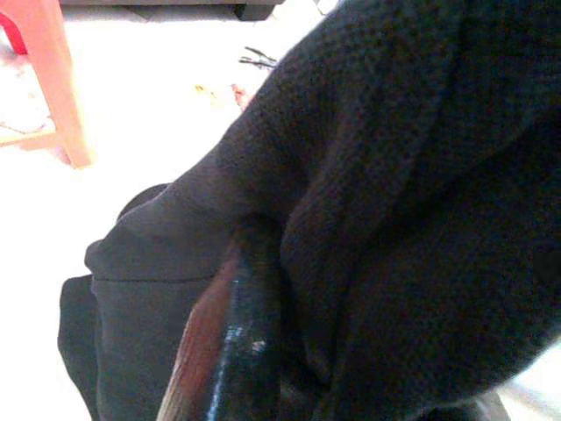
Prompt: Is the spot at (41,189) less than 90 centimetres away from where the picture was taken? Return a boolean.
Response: True

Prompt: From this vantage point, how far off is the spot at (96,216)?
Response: 72 centimetres.

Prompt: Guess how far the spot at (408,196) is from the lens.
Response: 5 centimetres.

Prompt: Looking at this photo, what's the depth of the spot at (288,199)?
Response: 7 centimetres.

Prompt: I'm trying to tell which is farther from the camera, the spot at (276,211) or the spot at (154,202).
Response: The spot at (154,202).

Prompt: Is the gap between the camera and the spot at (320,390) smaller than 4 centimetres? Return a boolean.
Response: False

